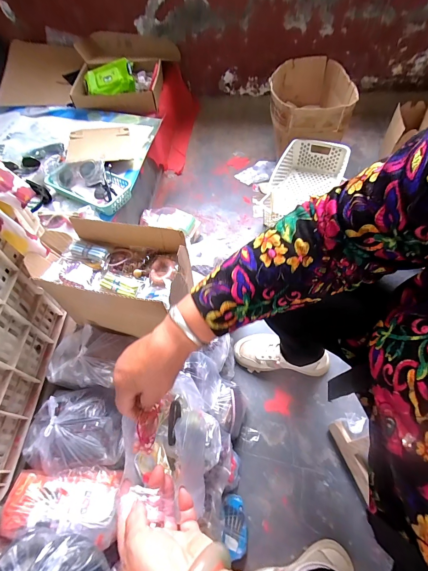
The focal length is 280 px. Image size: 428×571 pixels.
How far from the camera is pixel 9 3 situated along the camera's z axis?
138.2 centimetres

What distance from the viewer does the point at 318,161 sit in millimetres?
1016

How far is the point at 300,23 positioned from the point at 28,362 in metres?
1.77

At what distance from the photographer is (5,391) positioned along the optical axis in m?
0.48

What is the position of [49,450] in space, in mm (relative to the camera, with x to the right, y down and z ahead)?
(-276, 277, 473)

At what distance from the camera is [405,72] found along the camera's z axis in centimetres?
135.9

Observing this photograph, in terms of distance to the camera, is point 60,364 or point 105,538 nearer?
point 105,538

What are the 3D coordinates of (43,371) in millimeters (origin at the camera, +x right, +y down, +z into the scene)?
(-348, 175, 574)

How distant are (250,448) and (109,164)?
34.74 inches

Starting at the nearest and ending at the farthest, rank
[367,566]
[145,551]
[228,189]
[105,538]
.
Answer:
[145,551]
[105,538]
[367,566]
[228,189]

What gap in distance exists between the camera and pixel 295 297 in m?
0.31

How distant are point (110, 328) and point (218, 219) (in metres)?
0.64

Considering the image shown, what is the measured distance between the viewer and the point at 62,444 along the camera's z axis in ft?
1.55

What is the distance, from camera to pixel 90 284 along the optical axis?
49.5 centimetres

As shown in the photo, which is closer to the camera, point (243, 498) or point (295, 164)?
point (243, 498)

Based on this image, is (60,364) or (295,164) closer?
(60,364)

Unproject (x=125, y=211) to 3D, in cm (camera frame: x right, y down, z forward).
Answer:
(-28.0, -23.2, 88.8)

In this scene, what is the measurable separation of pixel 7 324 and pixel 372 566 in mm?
809

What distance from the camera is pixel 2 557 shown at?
38.2cm

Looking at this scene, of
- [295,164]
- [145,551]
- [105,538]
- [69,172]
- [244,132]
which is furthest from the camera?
[244,132]

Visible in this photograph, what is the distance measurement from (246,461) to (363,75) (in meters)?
1.75

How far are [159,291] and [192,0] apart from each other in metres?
1.58

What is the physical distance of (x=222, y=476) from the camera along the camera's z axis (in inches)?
22.45
